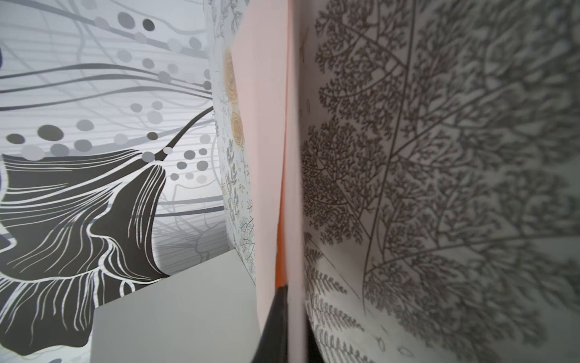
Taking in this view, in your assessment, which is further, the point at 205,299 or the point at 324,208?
the point at 205,299

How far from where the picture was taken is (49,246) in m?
0.22

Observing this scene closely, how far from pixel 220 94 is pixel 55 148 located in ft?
0.56

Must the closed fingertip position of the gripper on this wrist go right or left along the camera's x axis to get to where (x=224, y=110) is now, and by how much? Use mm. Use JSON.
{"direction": "left", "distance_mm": 63}

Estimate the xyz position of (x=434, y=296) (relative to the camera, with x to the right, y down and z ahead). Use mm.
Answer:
(52, 38, 71)

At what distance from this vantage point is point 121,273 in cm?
27.1

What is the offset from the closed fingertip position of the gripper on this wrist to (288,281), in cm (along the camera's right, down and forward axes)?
(0.0, 0.6, 2.8)

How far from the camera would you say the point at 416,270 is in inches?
2.94

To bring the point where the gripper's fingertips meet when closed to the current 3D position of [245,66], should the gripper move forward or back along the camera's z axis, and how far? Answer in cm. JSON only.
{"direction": "forward", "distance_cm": 5.2}

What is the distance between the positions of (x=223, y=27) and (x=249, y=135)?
87 millimetres

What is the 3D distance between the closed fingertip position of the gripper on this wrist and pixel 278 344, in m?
0.03

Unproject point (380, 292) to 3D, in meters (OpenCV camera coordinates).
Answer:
(0.041, 0.046, 0.090)

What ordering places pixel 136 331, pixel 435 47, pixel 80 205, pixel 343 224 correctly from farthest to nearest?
pixel 80 205, pixel 136 331, pixel 343 224, pixel 435 47

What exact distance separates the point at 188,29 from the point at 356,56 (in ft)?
0.74

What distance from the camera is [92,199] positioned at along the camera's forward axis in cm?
22.8

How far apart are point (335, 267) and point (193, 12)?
0.27 metres

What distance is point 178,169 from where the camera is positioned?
0.27m

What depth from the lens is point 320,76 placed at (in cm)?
9.4

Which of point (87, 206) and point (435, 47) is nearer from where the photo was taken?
point (435, 47)

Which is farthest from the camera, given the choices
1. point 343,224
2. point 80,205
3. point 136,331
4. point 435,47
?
point 80,205

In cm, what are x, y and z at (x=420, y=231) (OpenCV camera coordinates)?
(4.7, 1.6, 7.1)

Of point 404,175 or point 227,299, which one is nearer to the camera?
point 404,175

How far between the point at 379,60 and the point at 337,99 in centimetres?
2.1

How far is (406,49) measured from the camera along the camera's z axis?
0.06 meters

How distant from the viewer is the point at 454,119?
0.06m

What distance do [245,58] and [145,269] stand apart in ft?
0.98

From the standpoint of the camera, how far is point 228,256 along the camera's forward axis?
0.866ft
